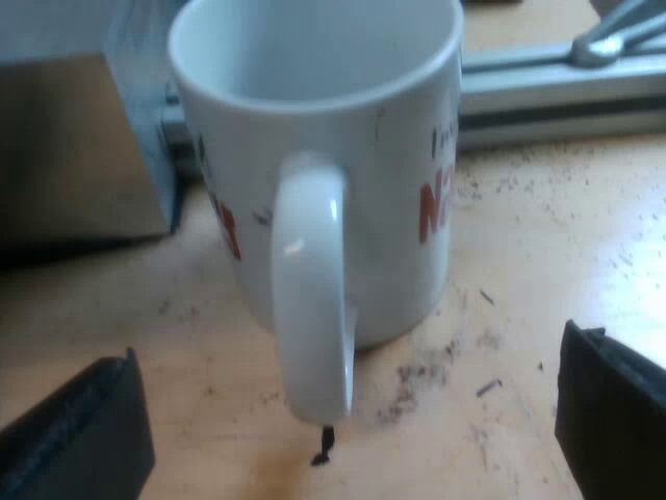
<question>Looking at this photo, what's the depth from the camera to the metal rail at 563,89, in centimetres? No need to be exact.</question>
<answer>~27 centimetres.</answer>
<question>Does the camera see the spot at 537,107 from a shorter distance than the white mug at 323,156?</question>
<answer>No.</answer>
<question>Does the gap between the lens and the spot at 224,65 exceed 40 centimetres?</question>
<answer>No.</answer>
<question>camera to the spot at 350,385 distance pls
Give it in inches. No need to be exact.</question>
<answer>~7 inches.</answer>
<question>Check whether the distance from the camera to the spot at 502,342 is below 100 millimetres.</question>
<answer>No.</answer>
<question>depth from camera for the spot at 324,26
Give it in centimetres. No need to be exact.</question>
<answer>~21 centimetres.</answer>
